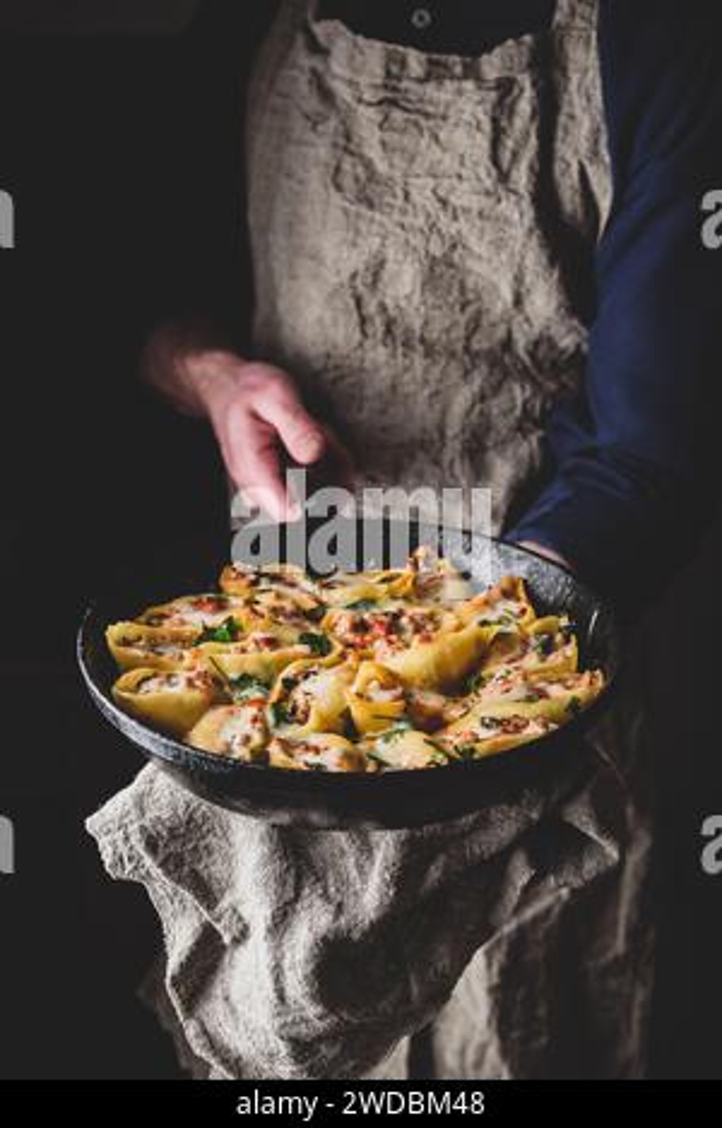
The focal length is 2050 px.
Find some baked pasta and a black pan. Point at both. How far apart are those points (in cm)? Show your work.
Baked pasta: pixel (352, 669), depth ≈ 115.8 cm
Black pan: pixel (357, 787), depth ≈ 102.1 cm
Gap in the image plane ≈ 5.2 cm
Depth gap = 115.8 − 102.1 = 13.7 cm
Straight-line distance = √(gap in the image plane² + depth gap²) = √(5.2² + 13.7²) = 14.7 cm
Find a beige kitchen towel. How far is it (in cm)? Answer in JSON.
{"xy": [354, 919], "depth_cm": 115.2}
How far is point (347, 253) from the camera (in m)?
1.485
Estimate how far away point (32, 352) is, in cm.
154.8
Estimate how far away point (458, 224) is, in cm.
146.1
